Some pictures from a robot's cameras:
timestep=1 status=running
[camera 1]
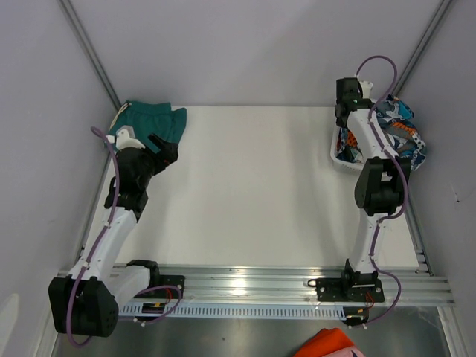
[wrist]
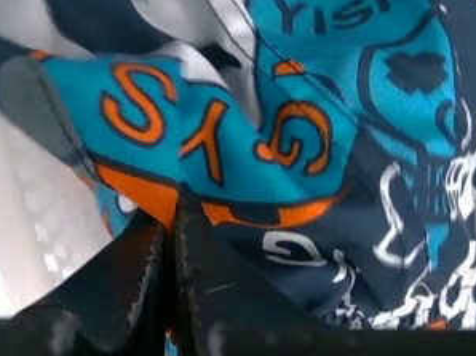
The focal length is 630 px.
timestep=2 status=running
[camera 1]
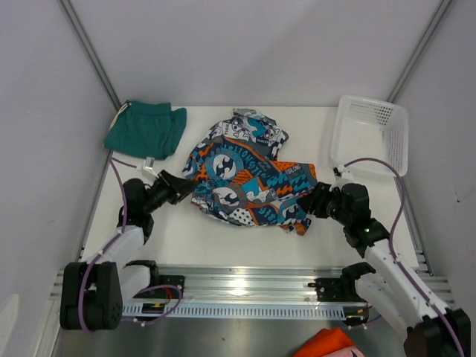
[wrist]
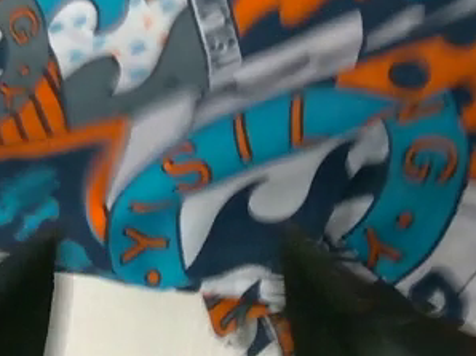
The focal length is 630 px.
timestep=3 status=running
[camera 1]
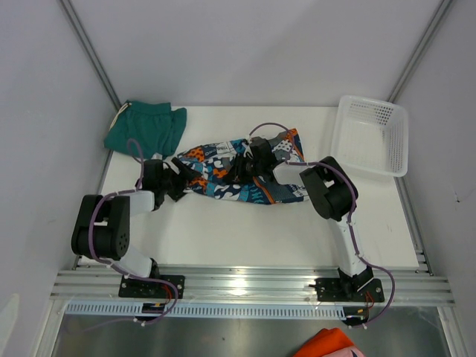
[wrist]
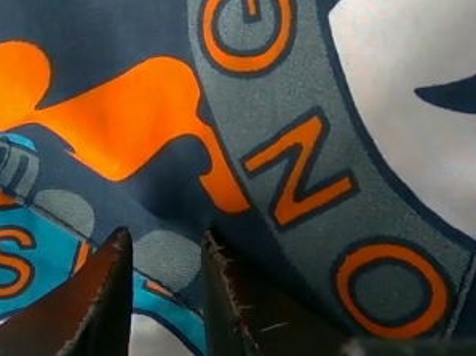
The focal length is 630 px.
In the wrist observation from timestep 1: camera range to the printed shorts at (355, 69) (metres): 0.227
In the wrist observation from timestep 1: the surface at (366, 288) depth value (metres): 0.227
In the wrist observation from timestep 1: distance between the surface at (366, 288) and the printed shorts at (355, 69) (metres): 0.078
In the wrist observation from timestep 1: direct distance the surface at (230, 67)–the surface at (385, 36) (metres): 0.057
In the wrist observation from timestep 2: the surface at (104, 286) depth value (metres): 0.349
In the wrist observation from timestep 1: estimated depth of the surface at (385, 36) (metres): 0.229
